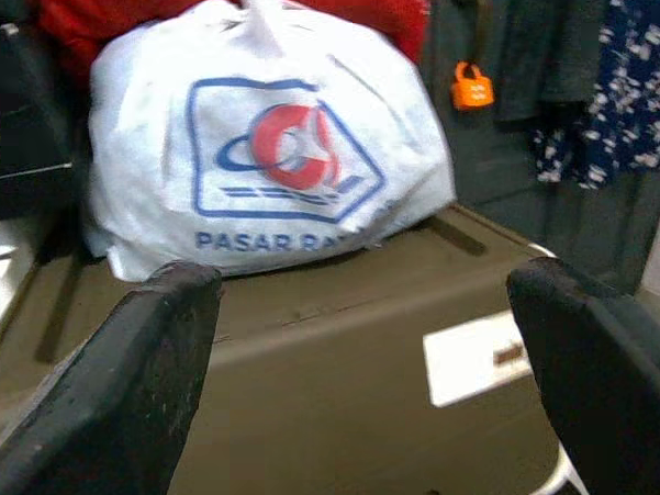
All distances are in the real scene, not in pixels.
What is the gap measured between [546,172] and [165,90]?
818 millimetres

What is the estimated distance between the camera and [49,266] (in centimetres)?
36.1

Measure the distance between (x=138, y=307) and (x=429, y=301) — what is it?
0.782 ft

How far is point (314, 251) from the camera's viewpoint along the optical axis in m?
0.34

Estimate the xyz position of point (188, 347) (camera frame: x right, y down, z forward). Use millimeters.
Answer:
(-26, 18, 81)

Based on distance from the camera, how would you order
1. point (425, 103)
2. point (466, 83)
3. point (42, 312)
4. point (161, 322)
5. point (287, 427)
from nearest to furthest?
point (161, 322), point (287, 427), point (42, 312), point (425, 103), point (466, 83)

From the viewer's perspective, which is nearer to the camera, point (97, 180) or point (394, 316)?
point (394, 316)

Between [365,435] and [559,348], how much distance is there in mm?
223

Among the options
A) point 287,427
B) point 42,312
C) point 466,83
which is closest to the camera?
point 287,427

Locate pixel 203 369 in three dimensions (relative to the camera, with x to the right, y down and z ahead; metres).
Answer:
(-0.026, 0.025, 0.093)

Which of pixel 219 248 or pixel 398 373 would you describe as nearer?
pixel 398 373

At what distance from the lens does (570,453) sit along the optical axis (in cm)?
8.0

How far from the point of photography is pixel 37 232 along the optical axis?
0.36 m

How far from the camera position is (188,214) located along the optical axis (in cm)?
31.8

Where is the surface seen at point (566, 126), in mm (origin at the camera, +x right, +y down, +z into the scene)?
(457, -233, 852)

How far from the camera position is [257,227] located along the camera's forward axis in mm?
329

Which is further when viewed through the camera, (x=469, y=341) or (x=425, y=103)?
(x=425, y=103)

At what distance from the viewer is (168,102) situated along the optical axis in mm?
311

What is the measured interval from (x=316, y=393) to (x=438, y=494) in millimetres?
124

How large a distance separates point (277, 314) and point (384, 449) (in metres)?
0.11

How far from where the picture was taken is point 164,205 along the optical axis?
0.32m

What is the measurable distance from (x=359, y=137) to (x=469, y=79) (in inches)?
19.74

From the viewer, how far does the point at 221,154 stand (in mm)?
320
